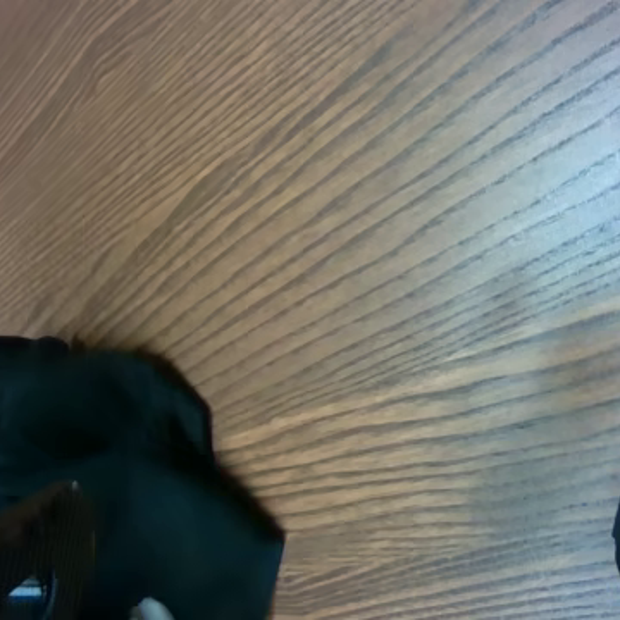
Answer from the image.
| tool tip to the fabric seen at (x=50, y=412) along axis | 6 in. |
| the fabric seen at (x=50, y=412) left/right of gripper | Left. |
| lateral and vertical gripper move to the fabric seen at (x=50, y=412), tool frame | Left: 6 in / down: 4 in. |
